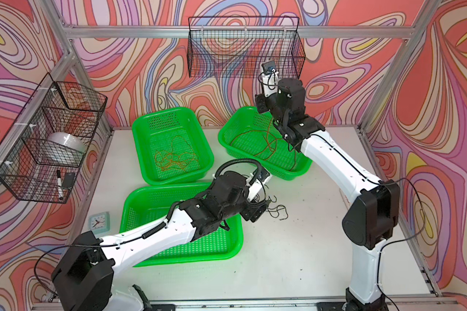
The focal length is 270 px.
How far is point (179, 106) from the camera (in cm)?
119.4
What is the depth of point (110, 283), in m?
0.424
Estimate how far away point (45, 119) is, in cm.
79.0
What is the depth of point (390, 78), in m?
1.080
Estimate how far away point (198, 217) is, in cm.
56.5
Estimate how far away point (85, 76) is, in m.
1.039
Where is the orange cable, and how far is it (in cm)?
(181, 155), 111.7 cm
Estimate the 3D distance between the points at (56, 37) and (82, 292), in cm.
85.5
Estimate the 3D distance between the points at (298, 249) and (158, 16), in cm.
91.3
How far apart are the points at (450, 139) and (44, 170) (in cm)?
119.2
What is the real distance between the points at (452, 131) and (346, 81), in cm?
43.6
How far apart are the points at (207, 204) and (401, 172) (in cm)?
82.6
